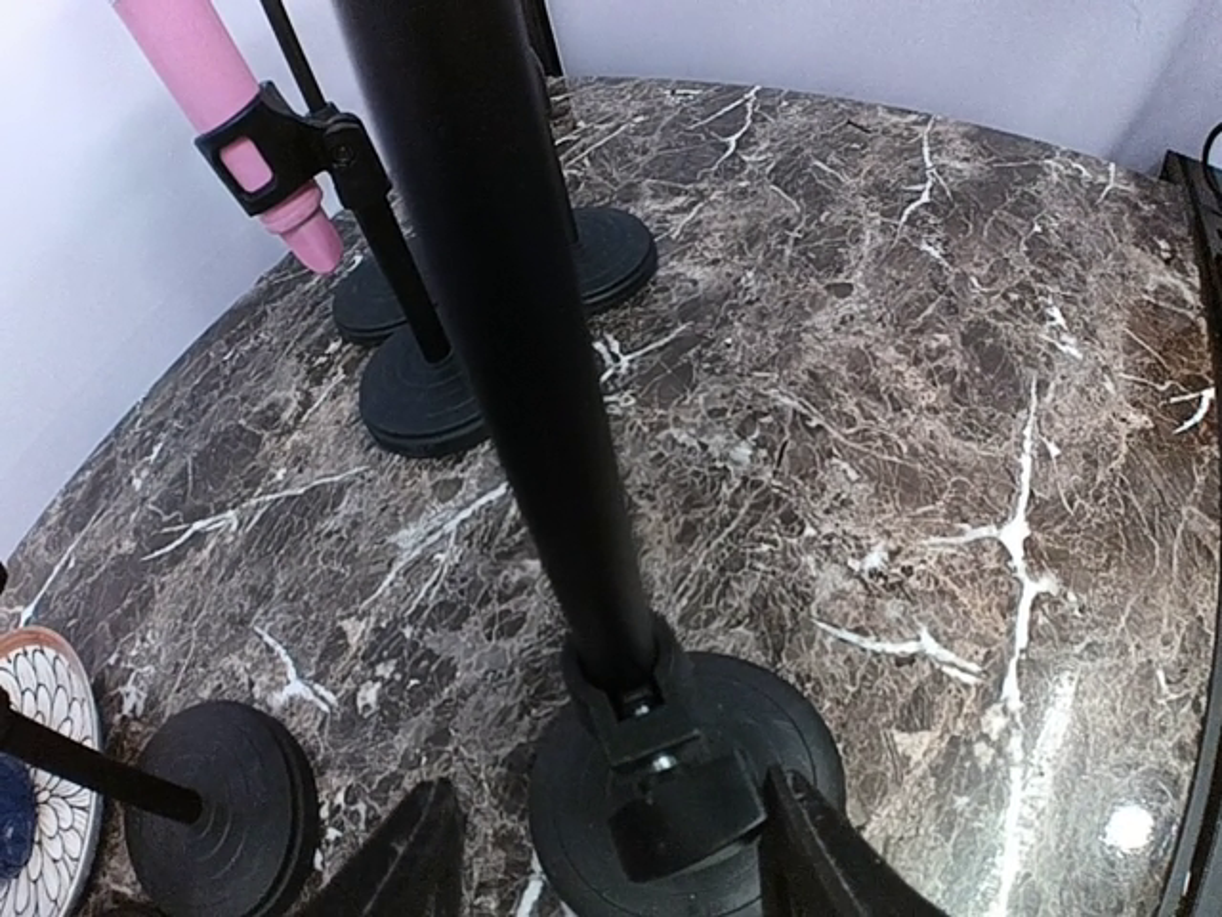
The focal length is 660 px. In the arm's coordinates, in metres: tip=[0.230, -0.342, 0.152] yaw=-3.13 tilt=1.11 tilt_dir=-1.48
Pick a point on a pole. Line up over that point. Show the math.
Pole: pixel (443, 65)
Where the gripper would land: (680, 862)
Error right in the picture: about 0.008 m (measured in the arm's xy plane; from this camera angle, the point appears left of the landing spot)
Error up in the picture: about 0.022 m
Picture right, in the arm's axes = (cos(yaw), sin(yaw)) = (cos(-3.13), sin(-3.13)) = (-1.000, -0.012)
Picture up, in the arm's axes = (-sin(yaw), cos(yaw)) = (0.012, -1.000)
Move = error right * picture right + error up * picture up = 0.008 * (-1.000, -0.012) + 0.022 * (0.012, -1.000) = (-0.008, -0.022) m
Target = tip + move = (0.230, -0.342) + (-0.008, -0.022) = (0.222, -0.364) m
Length of the move = sqrt((-0.008)^2 + (-0.022)^2) = 0.023 m
Already lined up (within 0.02 m)? 0.023 >= 0.02, so no
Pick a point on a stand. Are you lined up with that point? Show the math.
Stand: pixel (218, 849)
Where the gripper would land: (680, 862)
Error right in the picture: about -0.189 m
Error up in the picture: about -0.009 m
Picture right, in the arm's axes = (cos(yaw), sin(yaw)) = (cos(-3.13), sin(-3.13)) = (-1.000, -0.012)
Picture up, in the arm's axes = (-sin(yaw), cos(yaw)) = (0.012, -1.000)
Move = error right * picture right + error up * picture up = -0.189 * (-1.000, -0.012) + (-0.009) * (0.012, -1.000) = (0.189, 0.011) m
Target = tip + move = (0.230, -0.342) + (0.189, 0.011) = (0.419, -0.331) m
Length of the move = sqrt(0.189^2 + 0.011^2) = 0.189 m
Lined up (within 0.02 m)? 0.189 >= 0.02, so no
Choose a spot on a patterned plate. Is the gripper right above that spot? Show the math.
Patterned plate: pixel (44, 679)
Where the gripper would land: (680, 862)
Error right in the picture: about -0.360 m
Error up in the picture: about 0.061 m
Picture right, in the arm's axes = (cos(yaw), sin(yaw)) = (cos(-3.13), sin(-3.13)) = (-1.000, -0.012)
Picture up, in the arm's axes = (-sin(yaw), cos(yaw)) = (0.012, -1.000)
Move = error right * picture right + error up * picture up = -0.360 * (-1.000, -0.012) + 0.061 * (0.012, -1.000) = (0.361, -0.057) m
Target = tip + move = (0.230, -0.342) + (0.361, -0.057) = (0.591, -0.399) m
Length of the move = sqrt(0.361^2 + (-0.057)^2) = 0.365 m
Lined up (within 0.02 m)? 0.365 >= 0.02, so no
